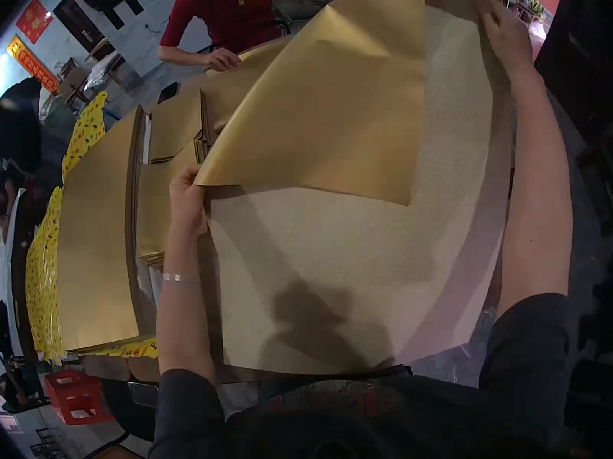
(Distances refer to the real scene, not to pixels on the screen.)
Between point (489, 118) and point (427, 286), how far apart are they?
0.25m

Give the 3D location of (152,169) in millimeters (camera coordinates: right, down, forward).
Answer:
(-398, -157, 499)

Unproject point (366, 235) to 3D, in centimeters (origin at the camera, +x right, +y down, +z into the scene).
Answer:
(7.8, 0.8, 30.0)

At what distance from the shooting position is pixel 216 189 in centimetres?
35.6

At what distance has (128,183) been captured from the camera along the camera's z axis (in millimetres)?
441

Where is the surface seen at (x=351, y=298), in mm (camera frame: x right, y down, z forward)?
(65, 100, 330)

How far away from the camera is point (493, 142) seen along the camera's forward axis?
226mm

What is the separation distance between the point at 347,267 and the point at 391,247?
0.224 ft

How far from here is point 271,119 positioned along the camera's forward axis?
0.873 ft

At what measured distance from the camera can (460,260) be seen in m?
0.28

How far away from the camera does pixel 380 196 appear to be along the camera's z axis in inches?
10.87

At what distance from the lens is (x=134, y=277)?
1.233ft

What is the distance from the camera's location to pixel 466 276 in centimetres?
29.7

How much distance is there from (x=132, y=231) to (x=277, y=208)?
0.35 meters

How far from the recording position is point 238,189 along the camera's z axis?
1.144 ft
